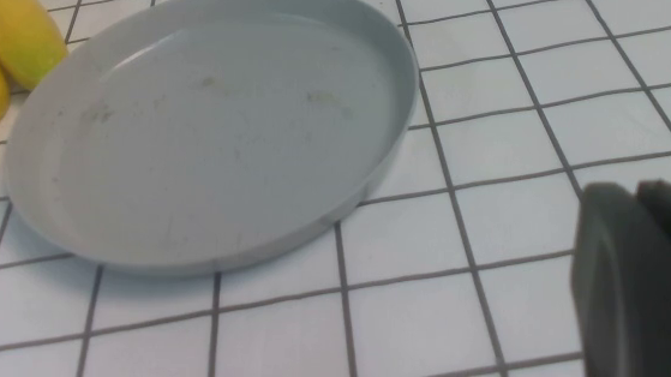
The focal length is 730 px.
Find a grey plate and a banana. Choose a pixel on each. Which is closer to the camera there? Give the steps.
Grey plate: pixel (223, 124), depth: about 35.0 cm
Banana: pixel (16, 28), depth: about 38.8 cm
Depths: 35.0 < 38.8
Closer: grey plate
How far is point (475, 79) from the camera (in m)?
0.352
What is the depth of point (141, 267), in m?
0.273
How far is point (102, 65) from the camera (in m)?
0.388
